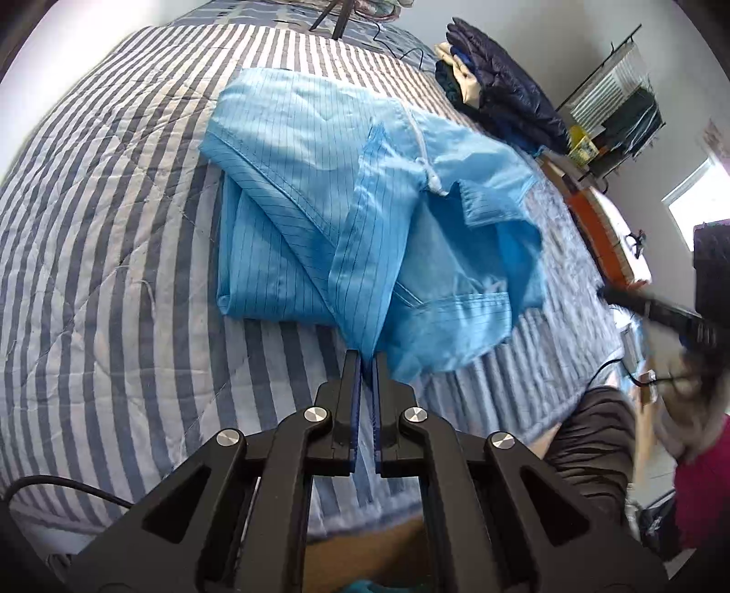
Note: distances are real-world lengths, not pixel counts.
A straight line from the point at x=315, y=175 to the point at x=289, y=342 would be 106 millimeters long.
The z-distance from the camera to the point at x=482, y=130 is 510 millimeters.
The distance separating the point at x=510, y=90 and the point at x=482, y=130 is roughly 132 millimeters.
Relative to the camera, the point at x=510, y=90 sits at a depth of 382 millimeters.
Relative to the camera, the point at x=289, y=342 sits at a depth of 164 millimeters.
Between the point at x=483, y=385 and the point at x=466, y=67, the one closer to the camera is the point at x=483, y=385.
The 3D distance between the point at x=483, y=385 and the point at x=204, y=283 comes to 222 millimeters.
